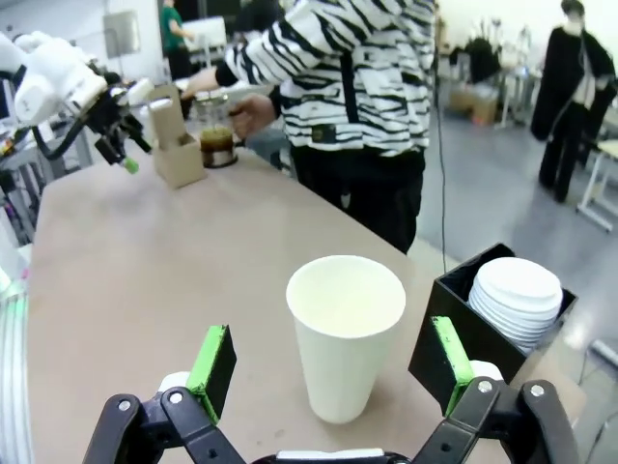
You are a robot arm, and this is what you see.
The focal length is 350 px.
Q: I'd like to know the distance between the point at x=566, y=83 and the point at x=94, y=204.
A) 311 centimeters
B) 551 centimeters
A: A) 311 centimeters
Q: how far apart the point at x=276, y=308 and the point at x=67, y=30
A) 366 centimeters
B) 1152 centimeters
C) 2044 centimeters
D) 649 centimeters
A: D) 649 centimeters
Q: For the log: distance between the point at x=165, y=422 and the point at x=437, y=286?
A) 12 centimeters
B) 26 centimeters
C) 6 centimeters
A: B) 26 centimeters
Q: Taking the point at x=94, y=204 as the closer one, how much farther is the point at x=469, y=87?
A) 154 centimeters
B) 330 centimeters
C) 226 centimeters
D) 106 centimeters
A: B) 330 centimeters
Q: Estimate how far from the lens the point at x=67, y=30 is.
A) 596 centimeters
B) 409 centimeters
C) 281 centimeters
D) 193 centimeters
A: B) 409 centimeters
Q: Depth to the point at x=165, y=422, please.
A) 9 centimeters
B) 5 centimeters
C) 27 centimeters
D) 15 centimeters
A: A) 9 centimeters
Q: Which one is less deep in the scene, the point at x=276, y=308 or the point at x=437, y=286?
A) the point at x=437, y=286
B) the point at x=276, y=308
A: A) the point at x=437, y=286
